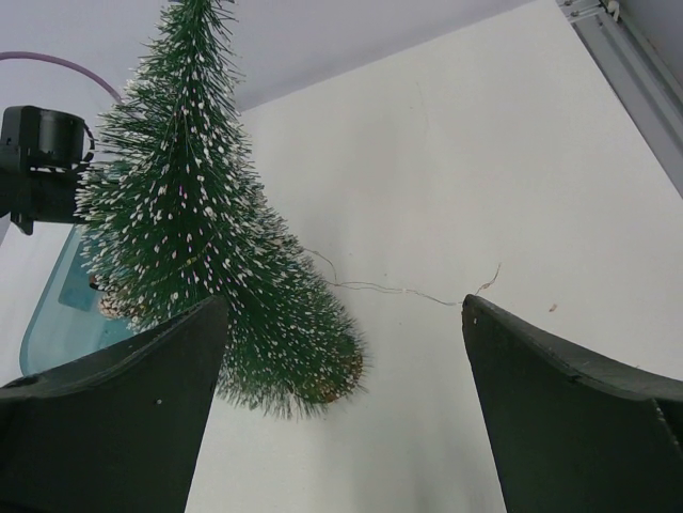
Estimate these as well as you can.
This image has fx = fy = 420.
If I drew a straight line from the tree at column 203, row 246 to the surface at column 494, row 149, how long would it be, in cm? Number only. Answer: 45.0
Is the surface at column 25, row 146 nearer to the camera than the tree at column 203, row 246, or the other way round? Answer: tree at column 203, row 246
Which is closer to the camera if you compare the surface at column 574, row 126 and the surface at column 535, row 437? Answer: surface at column 535, row 437
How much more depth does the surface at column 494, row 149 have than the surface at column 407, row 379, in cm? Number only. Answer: 9.6
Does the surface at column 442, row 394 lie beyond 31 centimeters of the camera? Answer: Yes.
